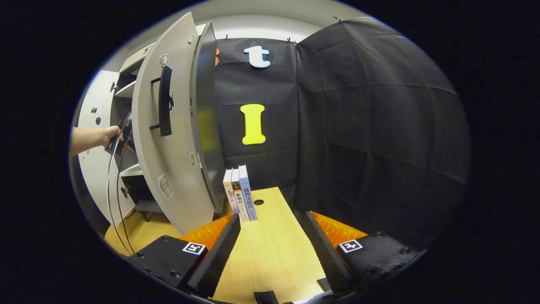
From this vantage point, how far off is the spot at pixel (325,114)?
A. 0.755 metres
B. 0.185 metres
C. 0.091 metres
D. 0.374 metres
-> A. 0.755 metres
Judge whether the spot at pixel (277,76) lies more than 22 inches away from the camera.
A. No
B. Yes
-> B. Yes
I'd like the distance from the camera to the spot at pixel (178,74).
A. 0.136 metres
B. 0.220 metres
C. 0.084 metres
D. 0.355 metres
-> B. 0.220 metres
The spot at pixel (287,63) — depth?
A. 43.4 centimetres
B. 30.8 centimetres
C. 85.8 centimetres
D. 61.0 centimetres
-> C. 85.8 centimetres
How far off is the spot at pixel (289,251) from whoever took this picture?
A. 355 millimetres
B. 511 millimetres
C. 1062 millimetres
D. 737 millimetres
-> A. 355 millimetres
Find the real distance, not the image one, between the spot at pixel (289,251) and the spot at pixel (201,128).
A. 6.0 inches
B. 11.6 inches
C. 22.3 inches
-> C. 22.3 inches
